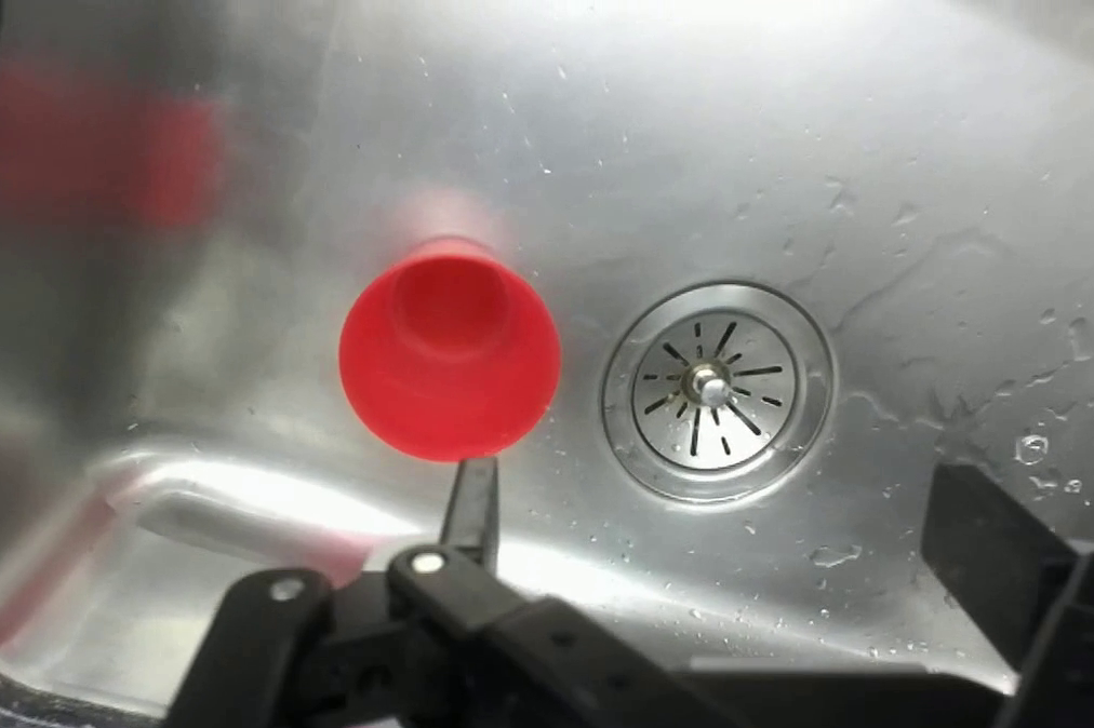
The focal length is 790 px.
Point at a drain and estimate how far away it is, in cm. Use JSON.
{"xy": [717, 385], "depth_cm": 37.8}
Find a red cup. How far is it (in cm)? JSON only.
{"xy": [448, 336], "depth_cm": 35.4}
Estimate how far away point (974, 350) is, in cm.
38.0
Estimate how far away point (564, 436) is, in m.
0.381
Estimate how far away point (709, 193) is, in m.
0.343
